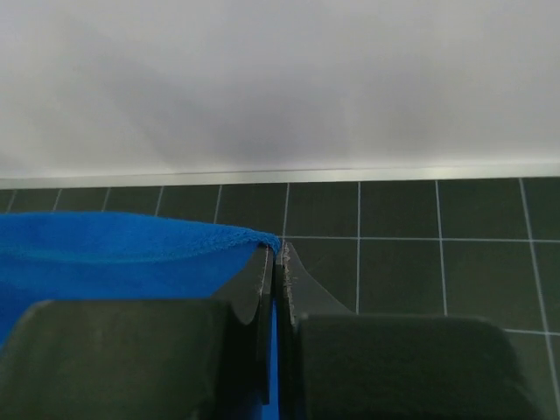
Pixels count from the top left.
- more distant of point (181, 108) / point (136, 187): point (136, 187)
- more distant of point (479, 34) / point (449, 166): point (449, 166)
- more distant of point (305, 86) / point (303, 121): point (303, 121)
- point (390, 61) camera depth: 12.5 inches
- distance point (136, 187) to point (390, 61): 17.5 inches
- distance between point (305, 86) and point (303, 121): 2.4 inches
